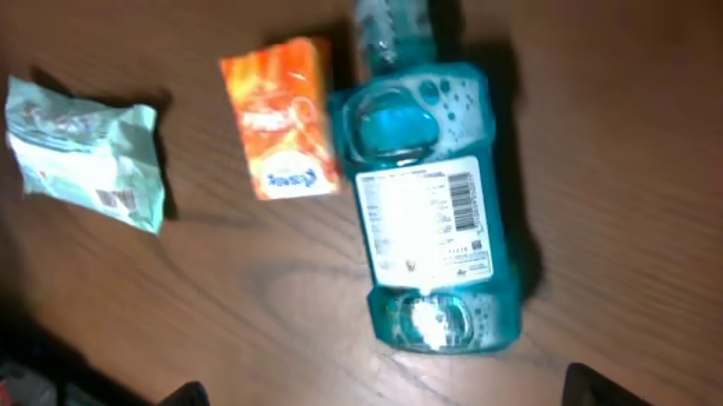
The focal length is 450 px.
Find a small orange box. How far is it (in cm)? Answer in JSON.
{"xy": [278, 116], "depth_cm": 21.4}
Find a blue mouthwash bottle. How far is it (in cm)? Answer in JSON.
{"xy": [426, 223], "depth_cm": 19.5}
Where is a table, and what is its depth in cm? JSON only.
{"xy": [654, 166], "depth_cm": 19.0}
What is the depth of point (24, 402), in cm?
40.7
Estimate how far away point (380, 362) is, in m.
0.28
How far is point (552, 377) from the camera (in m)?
0.24
